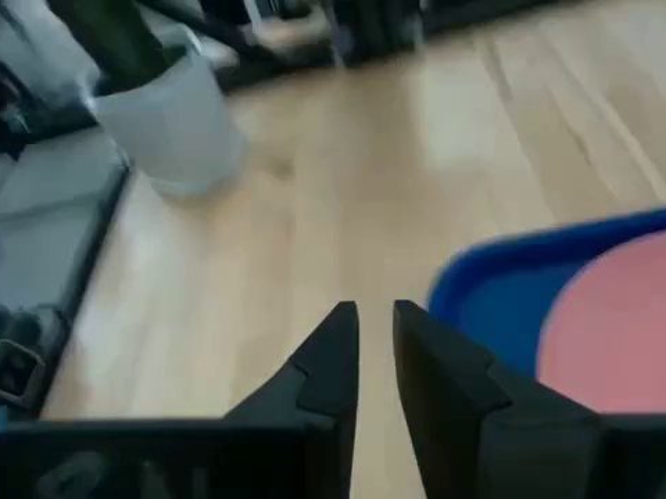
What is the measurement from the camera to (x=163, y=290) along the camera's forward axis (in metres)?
0.456

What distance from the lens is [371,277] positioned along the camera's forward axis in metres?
0.392

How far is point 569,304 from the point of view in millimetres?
299

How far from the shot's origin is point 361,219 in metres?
0.437

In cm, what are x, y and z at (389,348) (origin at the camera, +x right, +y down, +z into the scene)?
(4.3, 7.6, 34.7)

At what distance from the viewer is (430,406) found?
8.3 centimetres

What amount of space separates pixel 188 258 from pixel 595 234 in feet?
1.235

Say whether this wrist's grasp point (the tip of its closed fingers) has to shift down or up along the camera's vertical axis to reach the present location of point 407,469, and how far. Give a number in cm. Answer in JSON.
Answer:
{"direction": "down", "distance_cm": 12.4}

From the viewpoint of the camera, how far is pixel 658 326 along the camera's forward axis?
0.957 feet

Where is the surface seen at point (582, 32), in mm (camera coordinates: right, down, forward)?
(290, -253, 517)

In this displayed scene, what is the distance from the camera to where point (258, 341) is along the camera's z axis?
1.262 ft

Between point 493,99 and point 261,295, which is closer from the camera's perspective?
point 261,295

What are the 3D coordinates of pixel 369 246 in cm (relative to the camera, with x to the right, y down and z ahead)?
(3.4, -0.3, 41.5)

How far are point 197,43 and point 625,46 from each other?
1.515 ft

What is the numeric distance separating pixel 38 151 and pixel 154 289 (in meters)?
0.477

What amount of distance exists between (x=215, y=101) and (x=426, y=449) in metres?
0.474

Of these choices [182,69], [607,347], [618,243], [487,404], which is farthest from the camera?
[182,69]

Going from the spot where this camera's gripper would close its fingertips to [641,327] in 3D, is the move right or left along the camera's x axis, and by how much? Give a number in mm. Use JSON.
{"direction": "right", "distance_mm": 192}

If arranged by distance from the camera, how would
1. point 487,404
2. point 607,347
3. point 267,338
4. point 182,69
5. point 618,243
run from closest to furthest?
point 487,404 < point 607,347 < point 618,243 < point 267,338 < point 182,69

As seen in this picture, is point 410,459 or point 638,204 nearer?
point 410,459

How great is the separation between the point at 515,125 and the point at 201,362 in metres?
0.381

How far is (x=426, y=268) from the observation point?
38.2 cm

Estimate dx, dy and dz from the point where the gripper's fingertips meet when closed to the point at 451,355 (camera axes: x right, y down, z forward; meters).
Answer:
(0.009, 0.001, -0.029)

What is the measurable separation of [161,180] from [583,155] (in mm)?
438

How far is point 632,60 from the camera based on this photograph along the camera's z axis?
46.5cm

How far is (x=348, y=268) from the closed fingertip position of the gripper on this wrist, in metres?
0.297

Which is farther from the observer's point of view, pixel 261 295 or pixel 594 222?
pixel 261 295
